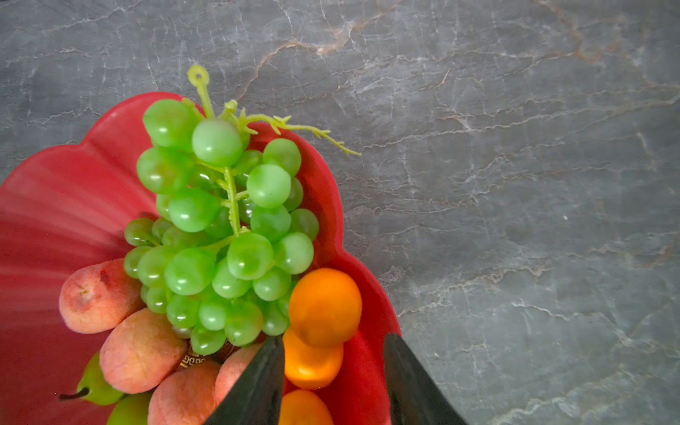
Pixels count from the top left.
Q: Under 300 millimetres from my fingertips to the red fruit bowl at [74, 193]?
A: yes
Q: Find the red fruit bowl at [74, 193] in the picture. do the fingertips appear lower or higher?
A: lower
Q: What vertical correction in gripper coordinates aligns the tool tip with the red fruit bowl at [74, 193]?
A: up: 30 millimetres
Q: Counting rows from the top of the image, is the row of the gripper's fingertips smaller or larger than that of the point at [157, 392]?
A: smaller
